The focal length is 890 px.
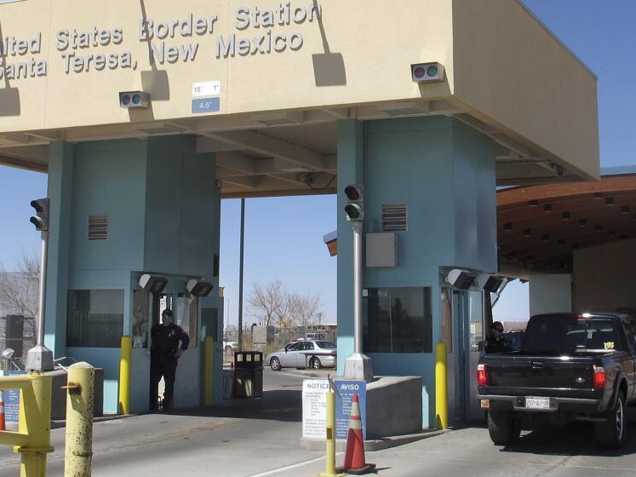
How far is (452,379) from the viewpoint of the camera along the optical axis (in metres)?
15.6

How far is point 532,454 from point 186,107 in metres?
7.91

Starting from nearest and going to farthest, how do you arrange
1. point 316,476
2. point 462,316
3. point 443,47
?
1. point 316,476
2. point 443,47
3. point 462,316

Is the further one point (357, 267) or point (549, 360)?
point (357, 267)

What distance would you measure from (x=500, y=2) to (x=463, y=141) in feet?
8.40

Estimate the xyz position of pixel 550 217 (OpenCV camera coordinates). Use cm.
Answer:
(819, -73, 3135)

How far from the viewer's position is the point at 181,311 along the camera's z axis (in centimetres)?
1876

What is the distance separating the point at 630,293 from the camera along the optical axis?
130ft

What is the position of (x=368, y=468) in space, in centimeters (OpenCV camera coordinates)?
(62, 285, 1102)

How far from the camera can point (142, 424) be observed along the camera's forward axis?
624 inches

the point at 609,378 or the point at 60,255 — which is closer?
the point at 609,378

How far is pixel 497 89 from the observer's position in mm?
15423

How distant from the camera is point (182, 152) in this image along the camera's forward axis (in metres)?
18.6

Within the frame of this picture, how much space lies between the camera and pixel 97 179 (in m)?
17.7

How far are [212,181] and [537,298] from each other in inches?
1104

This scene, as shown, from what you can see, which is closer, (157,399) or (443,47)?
(443,47)

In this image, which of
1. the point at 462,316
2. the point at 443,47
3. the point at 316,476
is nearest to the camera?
the point at 316,476

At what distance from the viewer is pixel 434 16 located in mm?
13956

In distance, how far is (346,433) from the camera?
12.7m

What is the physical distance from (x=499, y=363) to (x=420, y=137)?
4774mm

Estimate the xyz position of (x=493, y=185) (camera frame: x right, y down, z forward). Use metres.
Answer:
(3.47, -1.05, 17.60)

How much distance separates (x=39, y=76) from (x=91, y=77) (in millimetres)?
1132

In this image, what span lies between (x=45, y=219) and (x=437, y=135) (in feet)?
24.5
